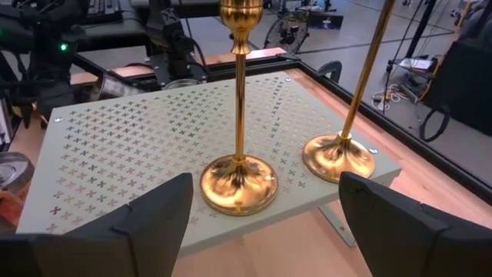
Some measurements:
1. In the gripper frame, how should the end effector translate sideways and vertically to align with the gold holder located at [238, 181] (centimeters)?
left: 1.5 / down: 4.6
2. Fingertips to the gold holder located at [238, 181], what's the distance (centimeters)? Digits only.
9.3
